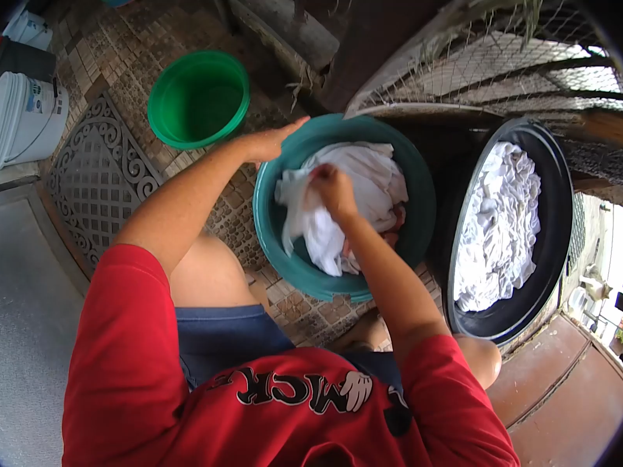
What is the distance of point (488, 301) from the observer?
52.5 centimetres

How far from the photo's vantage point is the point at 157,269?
0.179 m

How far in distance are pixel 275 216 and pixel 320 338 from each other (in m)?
0.379

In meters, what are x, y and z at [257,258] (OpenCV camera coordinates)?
(-0.131, 0.060, 0.570)

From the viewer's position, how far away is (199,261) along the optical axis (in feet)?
0.894

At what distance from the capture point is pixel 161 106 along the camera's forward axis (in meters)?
0.349

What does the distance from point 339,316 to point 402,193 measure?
1.198 ft

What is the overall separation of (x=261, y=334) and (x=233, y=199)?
32.1 centimetres

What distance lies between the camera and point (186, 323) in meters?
0.256

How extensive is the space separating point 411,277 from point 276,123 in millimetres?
422

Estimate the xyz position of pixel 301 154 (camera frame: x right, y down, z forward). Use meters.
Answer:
(-0.021, -0.171, 0.500)

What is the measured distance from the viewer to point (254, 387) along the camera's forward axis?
0.612 ft

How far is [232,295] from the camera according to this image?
295 mm

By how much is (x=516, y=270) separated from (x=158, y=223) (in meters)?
0.840

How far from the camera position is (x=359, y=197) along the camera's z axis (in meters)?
0.513

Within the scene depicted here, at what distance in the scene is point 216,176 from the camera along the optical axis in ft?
0.860

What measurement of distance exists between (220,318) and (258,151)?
0.235 meters

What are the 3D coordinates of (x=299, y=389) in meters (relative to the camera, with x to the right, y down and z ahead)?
(-0.009, 0.148, 0.193)
